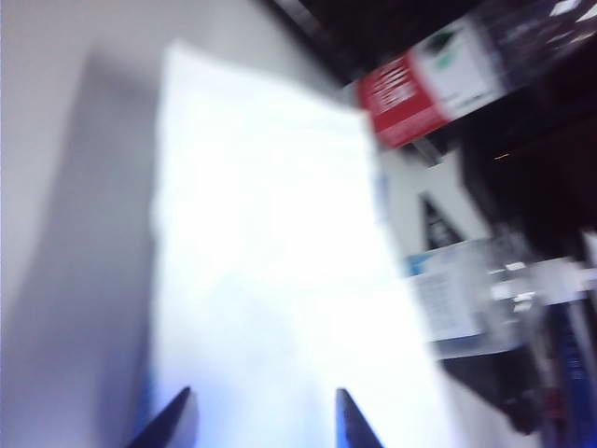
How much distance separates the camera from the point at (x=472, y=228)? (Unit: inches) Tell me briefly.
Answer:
24.5 inches from the camera.
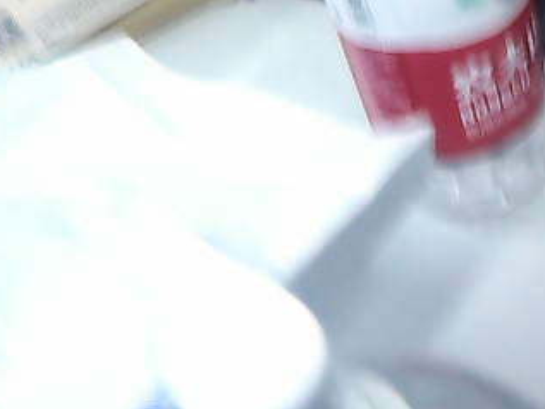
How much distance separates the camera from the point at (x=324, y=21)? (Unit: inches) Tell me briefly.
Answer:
15.6 inches from the camera.
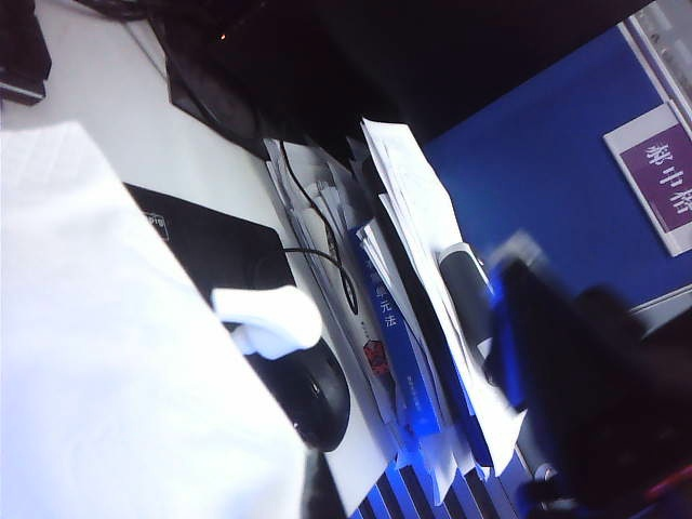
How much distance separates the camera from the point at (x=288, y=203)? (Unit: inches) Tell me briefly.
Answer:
21.8 inches from the camera.
